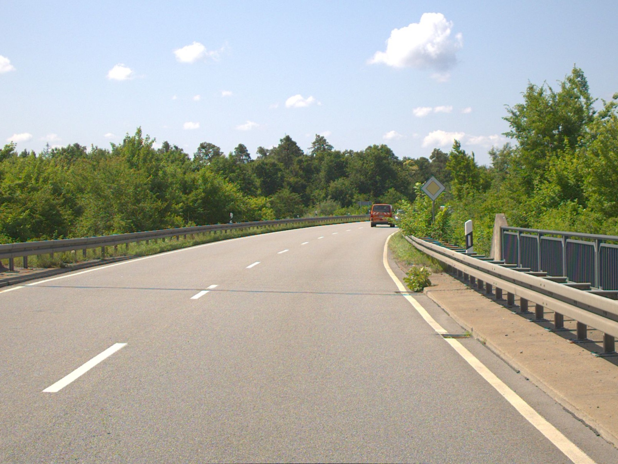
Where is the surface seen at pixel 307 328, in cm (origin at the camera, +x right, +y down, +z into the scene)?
(-2, 126, 1738)

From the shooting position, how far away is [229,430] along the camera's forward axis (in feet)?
30.3

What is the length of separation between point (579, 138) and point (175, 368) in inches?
1356

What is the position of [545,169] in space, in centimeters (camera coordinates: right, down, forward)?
(804, -212, 4502)

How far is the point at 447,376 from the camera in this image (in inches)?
491

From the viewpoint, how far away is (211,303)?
21990 millimetres

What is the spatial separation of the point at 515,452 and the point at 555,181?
35021mm

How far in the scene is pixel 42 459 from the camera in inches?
320

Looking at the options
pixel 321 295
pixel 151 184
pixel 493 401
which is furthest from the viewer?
pixel 151 184

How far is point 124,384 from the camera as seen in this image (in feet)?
38.0

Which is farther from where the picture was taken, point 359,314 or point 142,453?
point 359,314

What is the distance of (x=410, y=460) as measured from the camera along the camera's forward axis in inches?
323

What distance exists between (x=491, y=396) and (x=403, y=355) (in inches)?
125

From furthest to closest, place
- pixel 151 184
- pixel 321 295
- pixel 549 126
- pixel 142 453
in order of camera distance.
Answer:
pixel 151 184, pixel 549 126, pixel 321 295, pixel 142 453

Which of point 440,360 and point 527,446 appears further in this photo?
point 440,360

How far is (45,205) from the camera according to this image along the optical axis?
51.3 m

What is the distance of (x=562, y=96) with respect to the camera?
4695cm

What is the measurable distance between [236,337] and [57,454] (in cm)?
764

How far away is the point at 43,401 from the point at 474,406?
3396 millimetres

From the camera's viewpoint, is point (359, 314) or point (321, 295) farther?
point (321, 295)

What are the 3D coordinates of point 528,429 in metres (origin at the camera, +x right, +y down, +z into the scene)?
(1.56, 1.39, 9.37)

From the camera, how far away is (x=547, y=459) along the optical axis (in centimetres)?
822

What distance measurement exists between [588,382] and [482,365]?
6.79 feet
